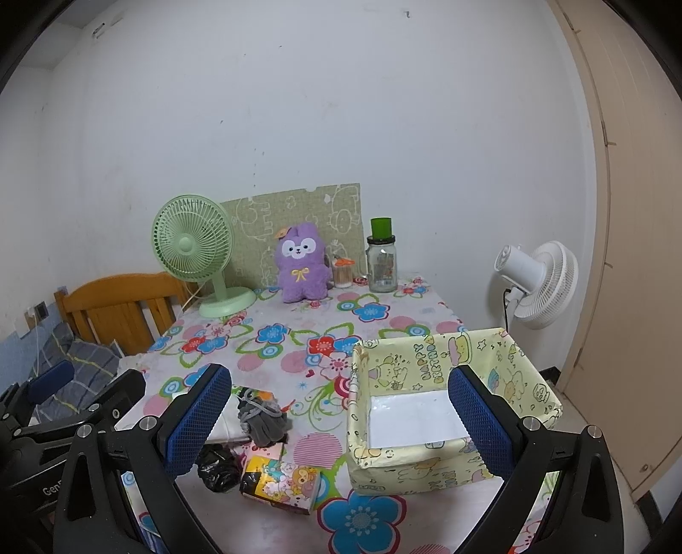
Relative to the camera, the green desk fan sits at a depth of 51.6 centimeters.
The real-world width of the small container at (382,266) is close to 7.5 centimeters.
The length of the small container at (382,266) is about 18.9 centimeters.
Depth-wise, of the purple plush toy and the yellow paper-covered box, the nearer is the yellow paper-covered box.
